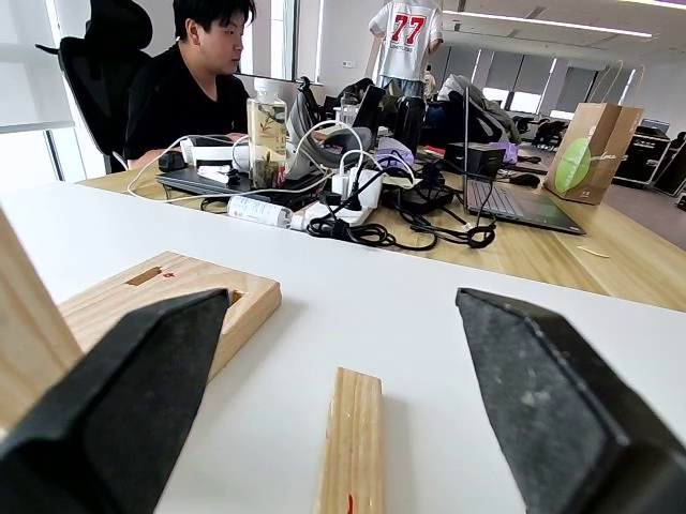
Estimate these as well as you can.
Camera distance of the point at [375, 274]?
(1) 1.056 m (2) 0.662 m (3) 1.683 m (4) 0.416 m
4
Estimate, in the real 3D scene, the distance from the point at [384, 239] to the point at [426, 211].
(1) 0.245 m (2) 0.372 m
1
Does the point at [128, 326] or the point at [426, 211] sit farther from the camera?
(1) the point at [426, 211] (2) the point at [128, 326]
1
